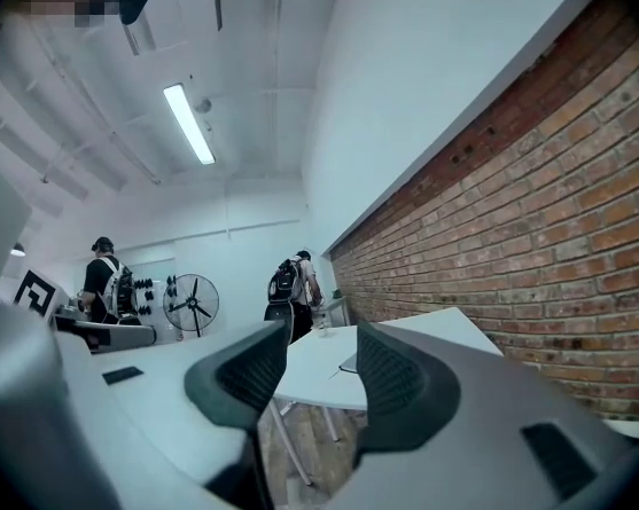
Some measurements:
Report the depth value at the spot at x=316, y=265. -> 281 centimetres
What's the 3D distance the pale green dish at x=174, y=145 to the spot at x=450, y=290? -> Not in this picture
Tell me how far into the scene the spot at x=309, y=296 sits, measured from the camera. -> 187 centimetres
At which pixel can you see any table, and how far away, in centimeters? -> x=435, y=328, 57 centimetres
